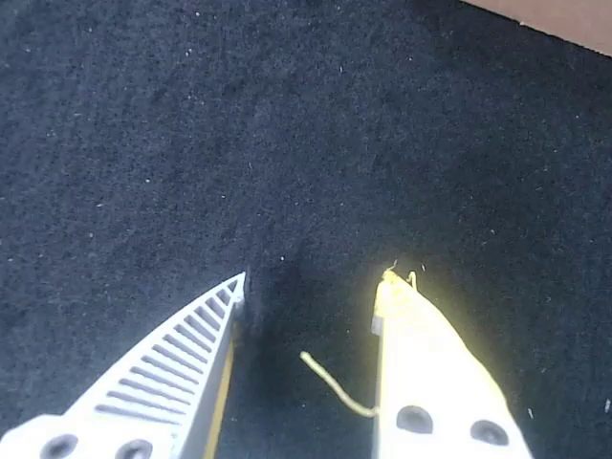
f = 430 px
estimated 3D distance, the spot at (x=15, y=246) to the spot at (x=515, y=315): 7.3 in.
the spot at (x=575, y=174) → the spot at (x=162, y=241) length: 6.4 in.
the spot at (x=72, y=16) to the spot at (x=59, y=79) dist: 1.1 in.
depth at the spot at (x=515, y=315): 6.3 in.
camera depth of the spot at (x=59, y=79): 6.8 in.
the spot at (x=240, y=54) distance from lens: 7.0 in.
